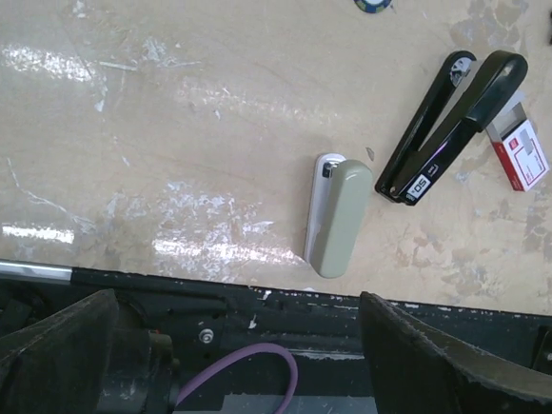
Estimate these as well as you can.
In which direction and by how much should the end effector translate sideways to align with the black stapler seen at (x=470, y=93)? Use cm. Right 18.5 centimeters.
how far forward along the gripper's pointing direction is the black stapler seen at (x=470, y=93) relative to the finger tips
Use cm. 22.9 centimeters.
